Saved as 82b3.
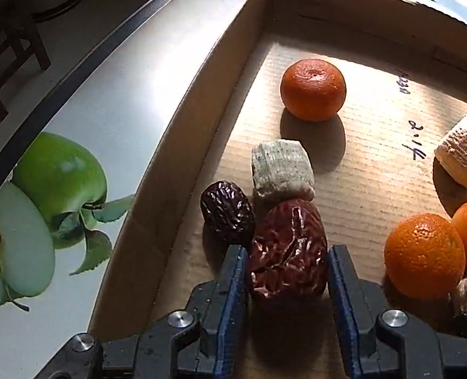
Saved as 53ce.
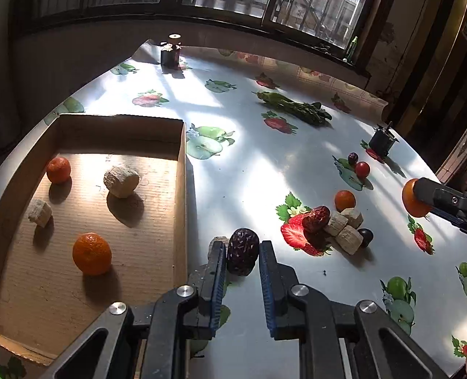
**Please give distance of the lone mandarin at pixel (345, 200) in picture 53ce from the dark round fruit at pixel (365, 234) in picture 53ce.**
I get 57mm.

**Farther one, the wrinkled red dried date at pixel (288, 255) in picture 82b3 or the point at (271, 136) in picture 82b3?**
The point at (271, 136) in picture 82b3 is further.

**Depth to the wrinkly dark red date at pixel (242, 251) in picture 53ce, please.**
I'd estimate 115mm.

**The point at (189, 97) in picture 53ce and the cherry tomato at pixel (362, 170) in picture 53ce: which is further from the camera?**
The point at (189, 97) in picture 53ce sits farther back.

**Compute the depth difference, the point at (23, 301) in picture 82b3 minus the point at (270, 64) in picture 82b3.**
My estimate is -71mm.

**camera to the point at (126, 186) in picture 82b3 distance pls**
It's about 146mm away.

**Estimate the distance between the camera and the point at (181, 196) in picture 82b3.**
The point at (181, 196) in picture 82b3 sits about 137mm away.

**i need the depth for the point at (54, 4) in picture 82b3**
It's roughly 1365mm from the lens.

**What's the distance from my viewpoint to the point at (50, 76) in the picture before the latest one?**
It's about 1199mm away.

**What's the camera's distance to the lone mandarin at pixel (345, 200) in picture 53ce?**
The camera is 280mm from the lone mandarin at pixel (345, 200) in picture 53ce.

